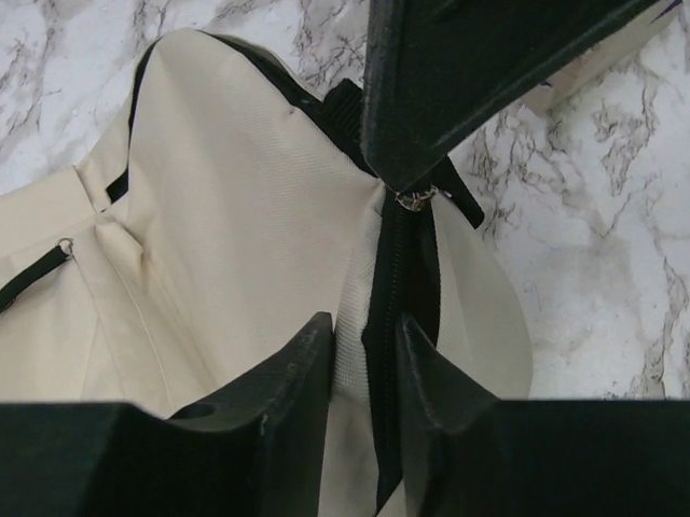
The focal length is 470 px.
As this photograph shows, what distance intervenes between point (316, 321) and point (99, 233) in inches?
8.68

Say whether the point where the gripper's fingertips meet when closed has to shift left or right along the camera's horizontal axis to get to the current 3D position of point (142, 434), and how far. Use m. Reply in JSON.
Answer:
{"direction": "left", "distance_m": 0.023}

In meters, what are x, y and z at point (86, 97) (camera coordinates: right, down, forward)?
(-0.203, -0.128, 0.387)

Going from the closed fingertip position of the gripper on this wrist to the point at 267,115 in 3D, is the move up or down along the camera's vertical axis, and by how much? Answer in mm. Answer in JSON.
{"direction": "up", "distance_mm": 74}

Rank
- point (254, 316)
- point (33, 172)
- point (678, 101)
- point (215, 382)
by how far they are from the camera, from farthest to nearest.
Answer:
1. point (33, 172)
2. point (678, 101)
3. point (215, 382)
4. point (254, 316)

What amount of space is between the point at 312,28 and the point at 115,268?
23.7cm

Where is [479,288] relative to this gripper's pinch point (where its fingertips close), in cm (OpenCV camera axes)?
(5.2, -0.8, 4.7)

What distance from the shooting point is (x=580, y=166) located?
1.001 feet

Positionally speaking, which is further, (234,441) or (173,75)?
(173,75)

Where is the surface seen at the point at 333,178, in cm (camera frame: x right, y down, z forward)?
(-0.4, -2.8, 16.4)

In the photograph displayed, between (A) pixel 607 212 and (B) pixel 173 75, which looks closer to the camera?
(B) pixel 173 75

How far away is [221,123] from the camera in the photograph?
207mm

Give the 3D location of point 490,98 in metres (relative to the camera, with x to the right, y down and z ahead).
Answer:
(0.032, -0.035, 0.099)

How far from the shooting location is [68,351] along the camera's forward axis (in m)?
0.276

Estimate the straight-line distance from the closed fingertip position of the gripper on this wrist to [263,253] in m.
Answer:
0.074

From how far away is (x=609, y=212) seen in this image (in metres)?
0.292

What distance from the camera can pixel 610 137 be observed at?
308 millimetres

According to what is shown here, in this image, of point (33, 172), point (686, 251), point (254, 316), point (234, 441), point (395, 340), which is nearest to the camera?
point (234, 441)

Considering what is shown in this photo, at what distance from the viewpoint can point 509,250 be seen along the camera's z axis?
0.295 metres

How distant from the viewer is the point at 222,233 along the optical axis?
9.13 inches

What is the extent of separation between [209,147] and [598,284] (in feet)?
0.784

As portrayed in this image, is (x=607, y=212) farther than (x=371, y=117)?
Yes

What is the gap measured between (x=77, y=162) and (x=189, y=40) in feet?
0.661

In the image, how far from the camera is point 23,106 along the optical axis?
0.393 metres

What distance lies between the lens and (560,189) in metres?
0.303

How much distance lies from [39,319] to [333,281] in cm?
21.5

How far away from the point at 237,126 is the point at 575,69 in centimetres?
21.2
